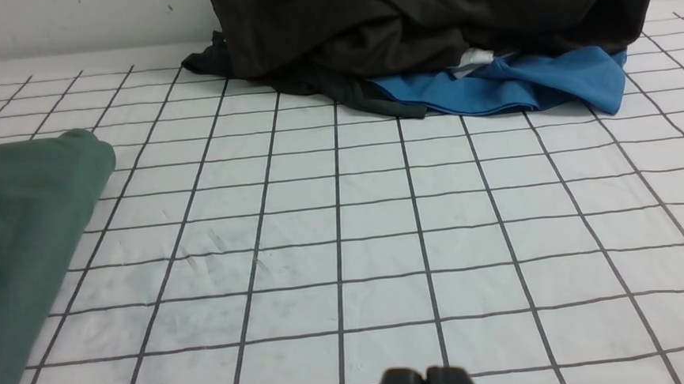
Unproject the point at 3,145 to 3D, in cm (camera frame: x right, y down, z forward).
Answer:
(-21.6, -2.9, 48.6)

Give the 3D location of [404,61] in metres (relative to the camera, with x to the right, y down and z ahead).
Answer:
(0.051, -0.107, 0.592)

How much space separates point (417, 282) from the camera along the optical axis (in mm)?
390

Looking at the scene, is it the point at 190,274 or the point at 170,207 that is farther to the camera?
the point at 170,207

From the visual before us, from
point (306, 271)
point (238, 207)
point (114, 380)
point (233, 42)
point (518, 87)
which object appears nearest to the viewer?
point (114, 380)

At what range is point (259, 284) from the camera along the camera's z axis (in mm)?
407

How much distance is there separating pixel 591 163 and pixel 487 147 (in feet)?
0.250

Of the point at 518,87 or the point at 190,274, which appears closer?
the point at 190,274

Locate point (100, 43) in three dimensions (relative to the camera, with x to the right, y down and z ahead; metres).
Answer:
(-0.254, -0.157, 0.798)

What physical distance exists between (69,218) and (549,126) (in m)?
0.341

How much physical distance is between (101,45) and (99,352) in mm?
506

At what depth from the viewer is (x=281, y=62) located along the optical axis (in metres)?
0.632

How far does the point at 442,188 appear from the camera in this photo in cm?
47.5

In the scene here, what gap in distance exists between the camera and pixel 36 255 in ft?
1.323

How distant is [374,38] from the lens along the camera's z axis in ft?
1.927

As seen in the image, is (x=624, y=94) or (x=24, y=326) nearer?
(x=24, y=326)

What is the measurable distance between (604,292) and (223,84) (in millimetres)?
426

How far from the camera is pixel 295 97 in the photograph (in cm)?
63.5

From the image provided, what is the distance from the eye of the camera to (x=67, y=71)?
75.5 centimetres

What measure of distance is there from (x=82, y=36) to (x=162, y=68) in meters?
0.119

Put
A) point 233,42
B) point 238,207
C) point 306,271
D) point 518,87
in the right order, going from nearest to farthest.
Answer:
point 306,271
point 238,207
point 518,87
point 233,42

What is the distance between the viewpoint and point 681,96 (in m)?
0.560

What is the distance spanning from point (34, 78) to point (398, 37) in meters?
0.380
